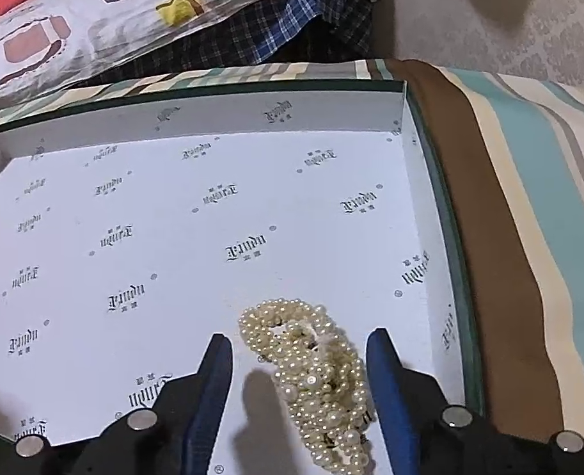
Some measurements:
1. The spot at pixel 32,51 and the spot at pixel 550,107: which is further from the camera?
Measured from the camera, the farther of the spot at pixel 32,51 and the spot at pixel 550,107 is the spot at pixel 32,51.
2. Estimate the distance between the camera and the spot at pixel 260,84.
The distance from the camera to the spot at pixel 260,84 is 221 mm.
3. Depth to the spot at pixel 41,84, please.
The distance between the lens and the spot at pixel 41,84 is 490 mm.
4. So is the spot at pixel 165,321 further from the camera than 200 mm, would you say?
no
5. Looking from the camera, how much further away is the spot at pixel 282,100 than the spot at pixel 542,407?
Behind the spot at pixel 542,407, at a greater camera distance, sits the spot at pixel 282,100, by 115 mm.
6. dist the spot at pixel 282,100 to the spot at pixel 41,84?
Going straight from the spot at pixel 282,100 to the spot at pixel 41,84 covers 496 mm.
